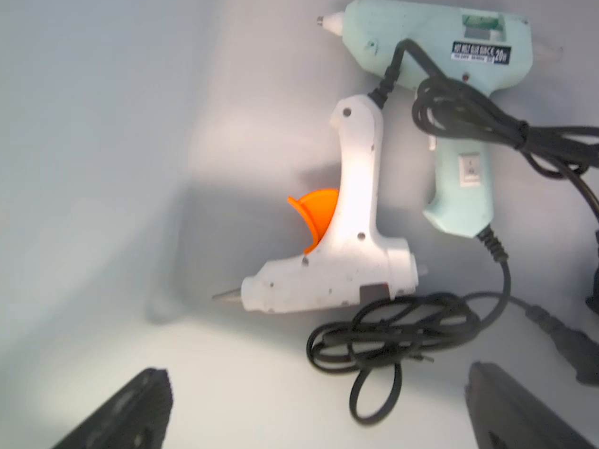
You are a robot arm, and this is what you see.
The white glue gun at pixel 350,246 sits 178 millimetres from the camera.
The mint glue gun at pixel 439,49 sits 154 millimetres from the camera.
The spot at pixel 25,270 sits 141 millimetres from the camera.
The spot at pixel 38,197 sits 140 millimetres from the camera.
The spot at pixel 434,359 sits 192 millimetres from the camera.
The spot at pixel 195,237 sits 219 millimetres from the camera.
